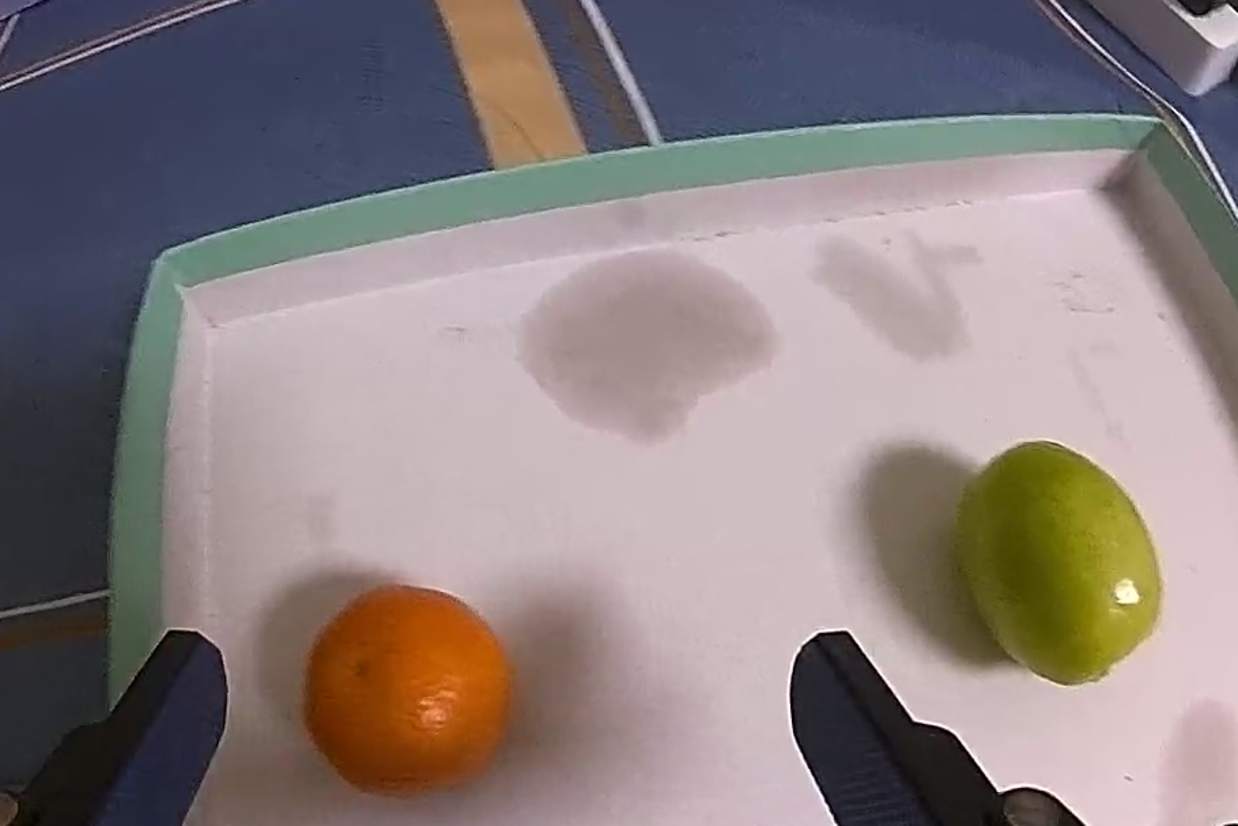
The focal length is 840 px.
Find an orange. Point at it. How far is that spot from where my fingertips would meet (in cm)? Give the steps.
Where the fingertips would meet: pixel (509, 650), depth ≈ 12.9 cm
Orange: pixel (411, 685), depth ≈ 13.0 cm
Forward = object depth - fingertip depth = 13.0 - 12.9 = 0.1 cm
Right of the fingertips ≈ -1.6 cm
Down from the fingertips ≈ 0.6 cm
Straight-line distance = √(forward² + right² + down²) = √(0.1² + (-1.6)² + 0.6²) = 1.7 cm
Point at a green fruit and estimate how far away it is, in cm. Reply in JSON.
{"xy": [1053, 543], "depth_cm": 12.6}
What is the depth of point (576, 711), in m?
0.15
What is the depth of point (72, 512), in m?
0.19
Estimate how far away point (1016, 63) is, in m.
0.23
